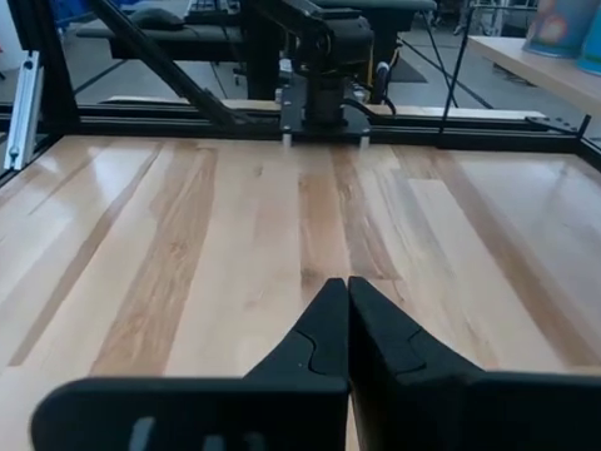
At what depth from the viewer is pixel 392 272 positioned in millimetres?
348

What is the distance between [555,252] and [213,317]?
0.319 m

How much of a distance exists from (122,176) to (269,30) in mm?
591

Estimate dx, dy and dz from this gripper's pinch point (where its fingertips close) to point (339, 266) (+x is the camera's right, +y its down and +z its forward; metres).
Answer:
(0.023, 0.016, 0.244)

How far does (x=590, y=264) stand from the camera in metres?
0.367

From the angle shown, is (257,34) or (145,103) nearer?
(145,103)

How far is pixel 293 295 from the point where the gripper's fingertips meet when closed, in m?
0.216

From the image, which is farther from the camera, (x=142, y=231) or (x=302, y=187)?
(x=302, y=187)

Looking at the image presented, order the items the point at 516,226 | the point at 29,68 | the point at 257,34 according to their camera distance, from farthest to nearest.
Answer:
the point at 257,34 > the point at 29,68 > the point at 516,226

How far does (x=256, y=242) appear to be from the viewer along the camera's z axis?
0.376m

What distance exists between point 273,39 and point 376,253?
717 mm

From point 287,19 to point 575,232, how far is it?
411mm

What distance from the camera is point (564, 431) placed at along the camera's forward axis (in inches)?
1.32

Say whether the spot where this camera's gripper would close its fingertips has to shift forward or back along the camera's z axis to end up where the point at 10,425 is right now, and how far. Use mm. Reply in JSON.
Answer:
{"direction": "forward", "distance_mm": 117}

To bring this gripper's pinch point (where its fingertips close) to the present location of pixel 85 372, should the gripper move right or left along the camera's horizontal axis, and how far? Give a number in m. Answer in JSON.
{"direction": "left", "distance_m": 0.147}

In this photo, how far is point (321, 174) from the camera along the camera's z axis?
1.624 feet

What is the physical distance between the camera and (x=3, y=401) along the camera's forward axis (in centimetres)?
23.7

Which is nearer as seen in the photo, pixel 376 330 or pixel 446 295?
pixel 376 330

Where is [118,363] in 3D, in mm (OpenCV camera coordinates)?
(-118, 90, 262)

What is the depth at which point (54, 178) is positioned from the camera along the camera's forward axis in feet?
1.517

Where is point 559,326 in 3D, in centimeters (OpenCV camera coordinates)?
(19.5, 7.6, 30.3)

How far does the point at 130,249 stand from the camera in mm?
360

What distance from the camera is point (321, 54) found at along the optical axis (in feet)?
1.644

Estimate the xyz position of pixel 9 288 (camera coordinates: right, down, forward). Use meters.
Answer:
(-0.227, 0.049, 0.314)

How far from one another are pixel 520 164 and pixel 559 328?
305 mm

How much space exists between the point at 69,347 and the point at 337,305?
10.09 inches

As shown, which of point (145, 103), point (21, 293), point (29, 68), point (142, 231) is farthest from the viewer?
point (145, 103)
